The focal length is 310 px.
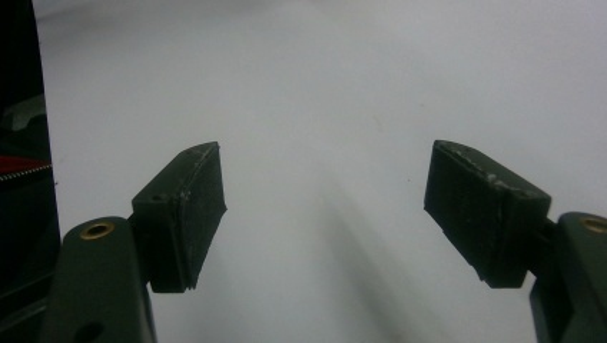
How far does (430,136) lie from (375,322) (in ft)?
0.37

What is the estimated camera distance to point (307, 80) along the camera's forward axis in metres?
0.23

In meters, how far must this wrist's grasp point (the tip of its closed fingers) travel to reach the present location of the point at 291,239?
0.06

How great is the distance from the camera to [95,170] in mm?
205

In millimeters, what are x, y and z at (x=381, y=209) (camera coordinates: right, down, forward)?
(43, 20, 167)

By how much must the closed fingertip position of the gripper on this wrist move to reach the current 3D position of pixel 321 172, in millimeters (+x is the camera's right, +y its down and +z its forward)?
(2, -8, 72)

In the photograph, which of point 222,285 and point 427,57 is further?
point 427,57

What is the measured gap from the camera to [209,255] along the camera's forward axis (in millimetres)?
161

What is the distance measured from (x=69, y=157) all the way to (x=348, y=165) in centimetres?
19.3

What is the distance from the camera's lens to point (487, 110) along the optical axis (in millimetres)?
195

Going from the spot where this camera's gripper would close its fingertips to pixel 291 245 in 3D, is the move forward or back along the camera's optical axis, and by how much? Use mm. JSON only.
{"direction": "forward", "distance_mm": 49}

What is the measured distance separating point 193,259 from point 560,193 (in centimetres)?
18.0

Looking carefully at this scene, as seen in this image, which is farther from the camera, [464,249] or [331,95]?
[331,95]

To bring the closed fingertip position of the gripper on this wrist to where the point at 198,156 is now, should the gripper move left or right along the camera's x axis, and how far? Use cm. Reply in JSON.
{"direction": "left", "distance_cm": 3.9}

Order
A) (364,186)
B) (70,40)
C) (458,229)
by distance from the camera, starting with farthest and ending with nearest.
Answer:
(70,40) → (364,186) → (458,229)

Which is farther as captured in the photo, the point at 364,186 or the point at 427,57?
the point at 427,57

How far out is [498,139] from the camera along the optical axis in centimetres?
18.3

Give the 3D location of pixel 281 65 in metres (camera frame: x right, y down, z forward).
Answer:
(-0.016, -0.084, 0.243)

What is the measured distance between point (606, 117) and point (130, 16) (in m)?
0.40

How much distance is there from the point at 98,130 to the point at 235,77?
10.9 centimetres

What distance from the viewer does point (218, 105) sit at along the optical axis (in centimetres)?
22.6

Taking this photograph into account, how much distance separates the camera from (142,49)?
28.1 cm

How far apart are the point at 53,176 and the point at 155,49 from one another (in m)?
0.14

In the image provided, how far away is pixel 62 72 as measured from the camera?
10.93 inches

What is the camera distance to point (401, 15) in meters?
0.26

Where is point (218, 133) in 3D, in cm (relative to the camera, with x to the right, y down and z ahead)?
(-5.7, -2.6, 21.0)

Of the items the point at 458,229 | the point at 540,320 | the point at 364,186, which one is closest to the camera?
the point at 540,320
